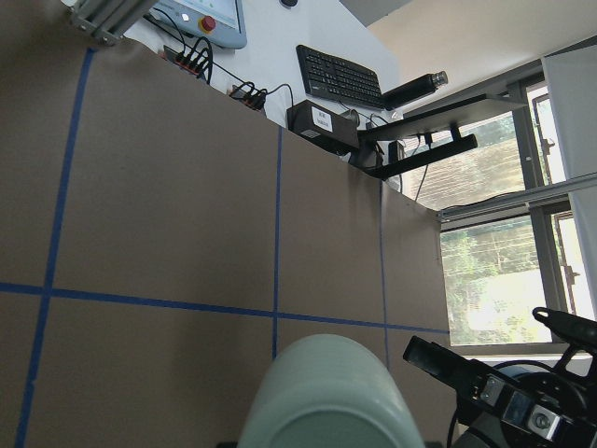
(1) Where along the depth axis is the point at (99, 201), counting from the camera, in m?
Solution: 0.588m
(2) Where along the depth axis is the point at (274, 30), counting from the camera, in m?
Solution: 1.156m
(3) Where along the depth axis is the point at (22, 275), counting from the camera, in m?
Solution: 0.500m
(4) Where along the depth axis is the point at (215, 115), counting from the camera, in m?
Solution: 0.782m
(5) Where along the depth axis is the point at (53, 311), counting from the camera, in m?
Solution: 0.517m
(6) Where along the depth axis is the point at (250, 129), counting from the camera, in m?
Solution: 0.847m
